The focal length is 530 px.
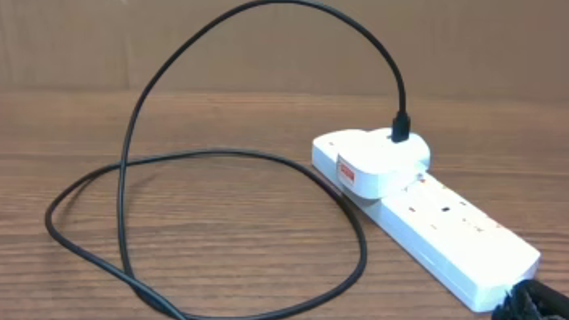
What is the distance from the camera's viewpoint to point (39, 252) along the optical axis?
37.1 centimetres

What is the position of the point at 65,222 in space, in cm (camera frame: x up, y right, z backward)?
(-4.8, -17.0, -40.3)

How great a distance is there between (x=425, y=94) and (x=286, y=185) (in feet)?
0.853

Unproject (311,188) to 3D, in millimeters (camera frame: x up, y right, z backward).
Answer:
(-23, 22, -454)

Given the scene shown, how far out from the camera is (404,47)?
1.978ft

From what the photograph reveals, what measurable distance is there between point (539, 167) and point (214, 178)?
0.975ft

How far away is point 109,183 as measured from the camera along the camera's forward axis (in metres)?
0.451

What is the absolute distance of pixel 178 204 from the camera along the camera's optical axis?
42.9 centimetres

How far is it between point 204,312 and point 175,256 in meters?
0.057

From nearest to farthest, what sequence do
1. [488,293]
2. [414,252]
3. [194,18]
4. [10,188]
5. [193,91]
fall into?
1. [488,293]
2. [414,252]
3. [10,188]
4. [194,18]
5. [193,91]

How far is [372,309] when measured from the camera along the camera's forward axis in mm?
340

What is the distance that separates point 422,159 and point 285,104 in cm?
22.9

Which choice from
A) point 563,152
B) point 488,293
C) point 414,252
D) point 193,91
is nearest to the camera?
point 488,293

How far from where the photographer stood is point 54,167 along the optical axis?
468mm

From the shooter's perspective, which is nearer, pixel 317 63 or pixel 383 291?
pixel 383 291

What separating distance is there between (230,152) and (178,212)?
0.101 meters

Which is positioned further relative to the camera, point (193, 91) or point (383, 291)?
point (193, 91)

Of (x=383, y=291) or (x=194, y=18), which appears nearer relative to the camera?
(x=383, y=291)

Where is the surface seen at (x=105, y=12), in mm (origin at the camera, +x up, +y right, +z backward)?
(170, -206, -580)

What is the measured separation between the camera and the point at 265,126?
55.0 cm

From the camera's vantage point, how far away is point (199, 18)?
58.5 centimetres

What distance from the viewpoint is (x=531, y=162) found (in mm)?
505

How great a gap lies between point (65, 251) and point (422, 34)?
0.437 meters
